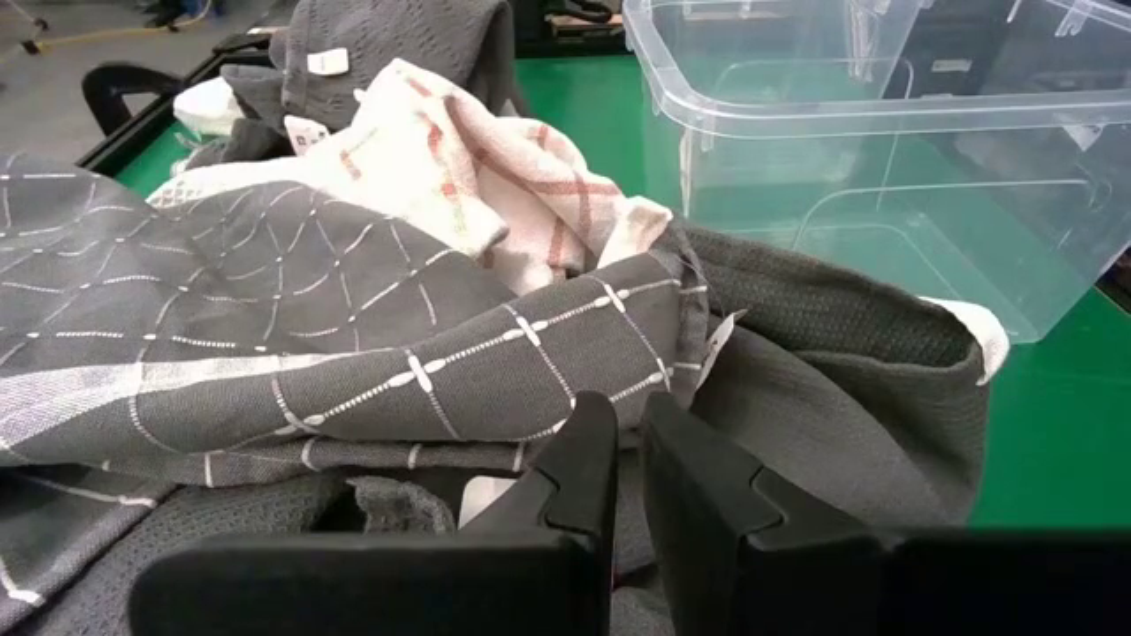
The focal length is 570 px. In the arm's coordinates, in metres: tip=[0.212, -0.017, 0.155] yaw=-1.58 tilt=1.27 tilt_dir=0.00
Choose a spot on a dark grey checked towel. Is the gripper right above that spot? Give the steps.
Dark grey checked towel: pixel (318, 318)
Spot straight below the gripper: (621, 484)
Error right in the picture ≈ -0.114 m
Error up in the picture ≈ 0.111 m
Picture right, in the arm's axes = (cos(yaw), sin(yaw)) = (cos(-1.58), sin(-1.58)) = (-0.009, -1.000)
Picture up, in the arm's axes = (-sin(yaw), cos(yaw)) = (1.000, -0.009)
Move = error right · picture right + error up · picture up = -0.114 · (-0.009, -1.000) + 0.111 · (1.000, -0.009) = (0.112, 0.113) m
Goal = tip + move = (0.212, -0.017) + (0.112, 0.113) = (0.324, 0.096) m
Distance to move = √(0.112² + 0.113²) = 0.159 m
Lined up (within 0.02 m)? 0.159 ≥ 0.02, so no
